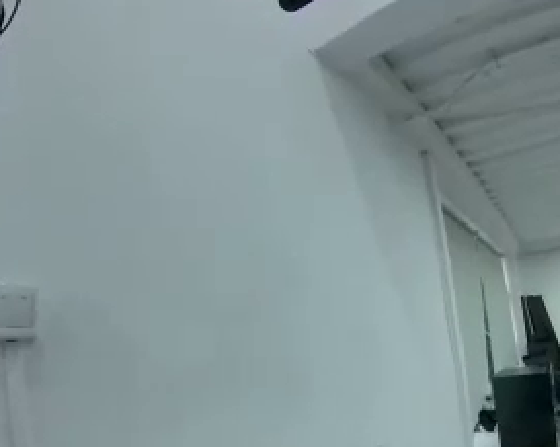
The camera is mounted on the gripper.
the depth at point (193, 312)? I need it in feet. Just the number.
2.3

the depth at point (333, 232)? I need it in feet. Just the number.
3.6

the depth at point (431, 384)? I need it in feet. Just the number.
4.1

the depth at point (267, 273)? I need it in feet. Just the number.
2.8

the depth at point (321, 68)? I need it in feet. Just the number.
4.5

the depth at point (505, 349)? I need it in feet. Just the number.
10.7

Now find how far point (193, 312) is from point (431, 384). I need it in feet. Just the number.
4.0

